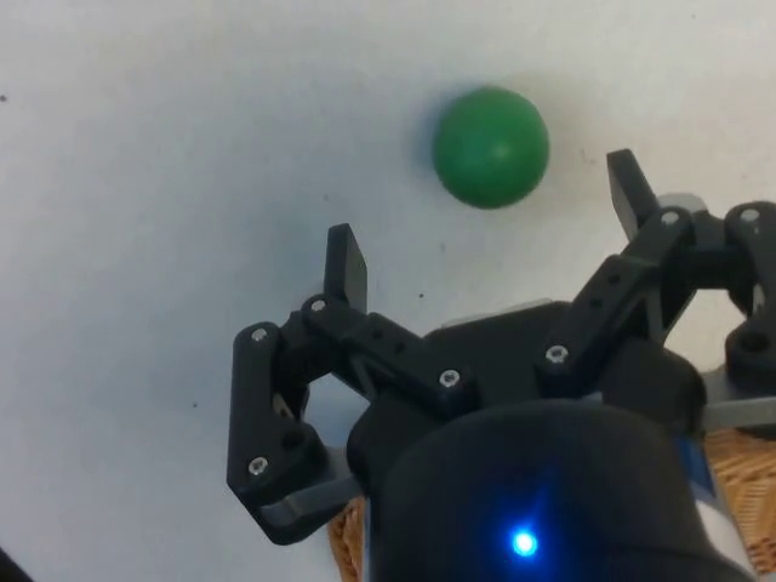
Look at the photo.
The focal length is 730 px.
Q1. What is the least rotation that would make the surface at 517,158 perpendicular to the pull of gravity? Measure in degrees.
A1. 22

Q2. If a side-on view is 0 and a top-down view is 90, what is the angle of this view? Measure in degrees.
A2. 50

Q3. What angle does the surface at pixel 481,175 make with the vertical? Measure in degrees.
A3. 81

